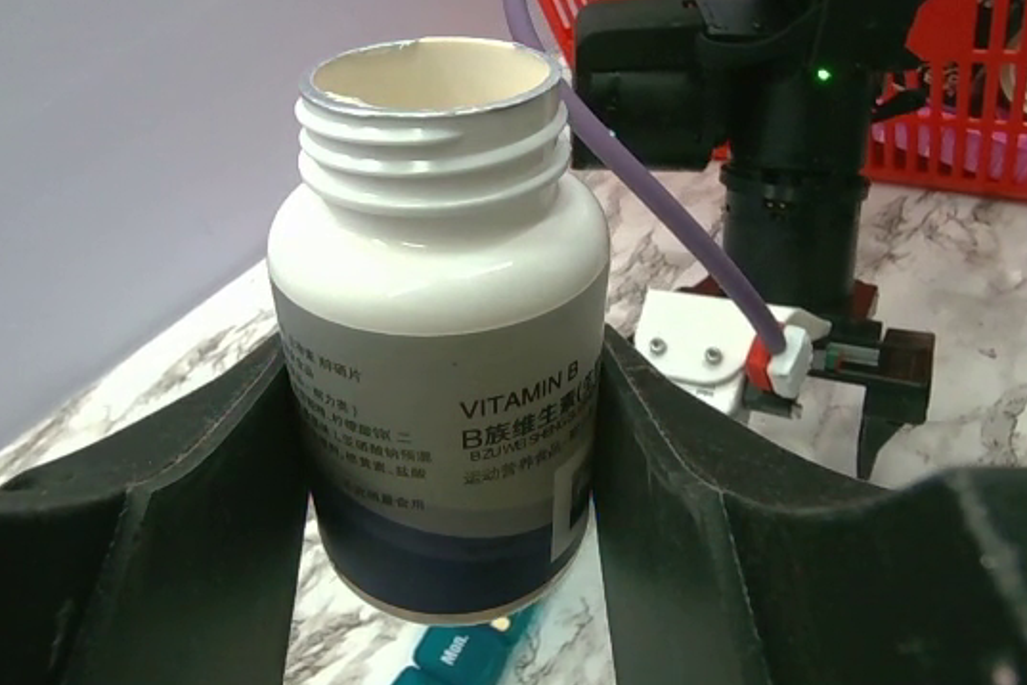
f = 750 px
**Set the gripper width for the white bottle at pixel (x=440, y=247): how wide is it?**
Roughly 0.045 m.

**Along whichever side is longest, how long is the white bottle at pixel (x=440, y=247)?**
Roughly 0.090 m.

